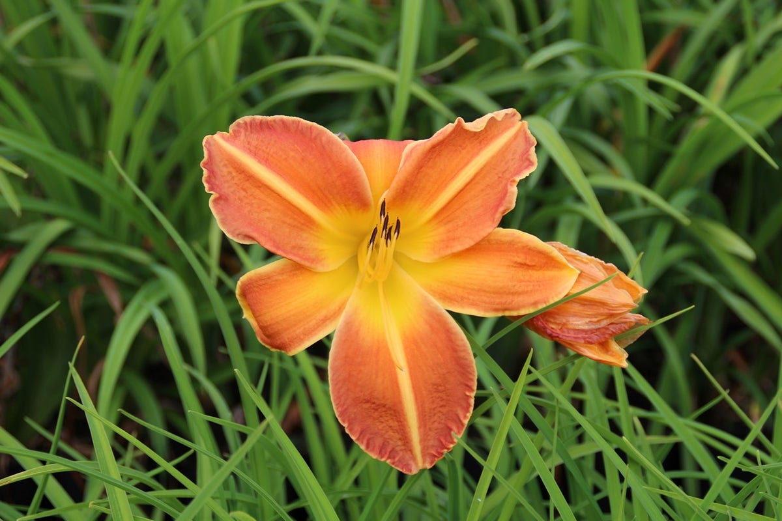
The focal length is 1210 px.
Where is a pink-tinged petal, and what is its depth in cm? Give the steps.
Position in the image: (400, 373)
Edges: (390, 273), (418, 470)
Size in pixels = sqrt((418 - 390)^2 + (470 - 273)^2) = 199 px
Real size: about 6.6 cm
Depth = focal length * real size / size in pixels = 1210 * 6.6 / 199 = 40.1 cm
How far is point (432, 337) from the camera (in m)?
0.412
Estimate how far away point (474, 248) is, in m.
0.424
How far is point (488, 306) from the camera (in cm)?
41.6
